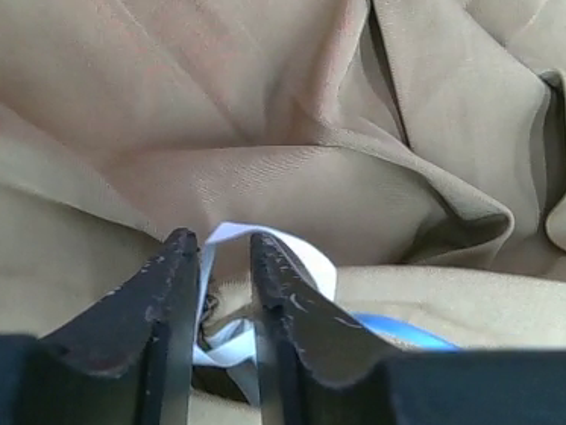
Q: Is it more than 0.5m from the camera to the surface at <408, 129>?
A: No
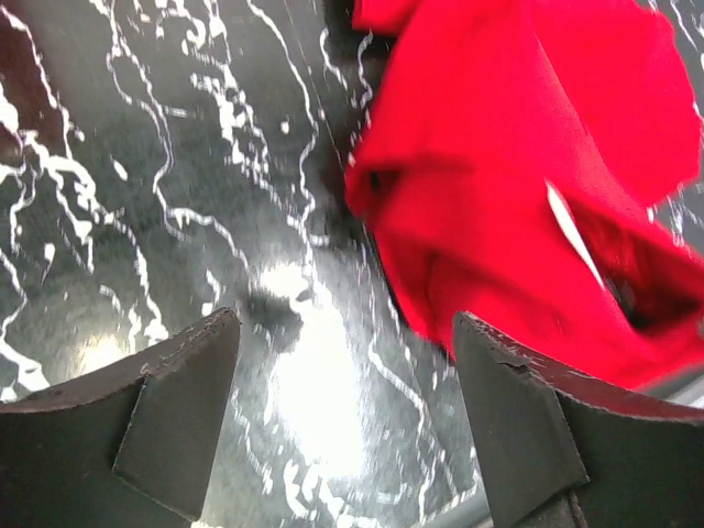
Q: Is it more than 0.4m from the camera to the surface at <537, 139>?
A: No
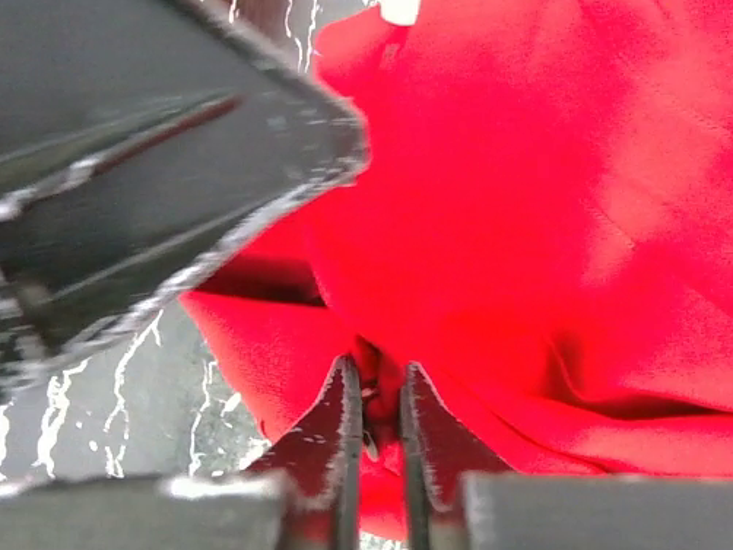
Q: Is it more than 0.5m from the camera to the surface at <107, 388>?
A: No
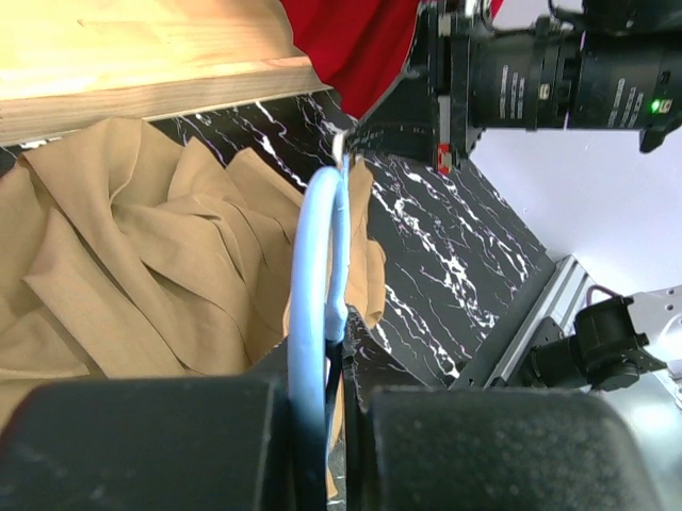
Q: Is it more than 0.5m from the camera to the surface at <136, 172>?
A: No
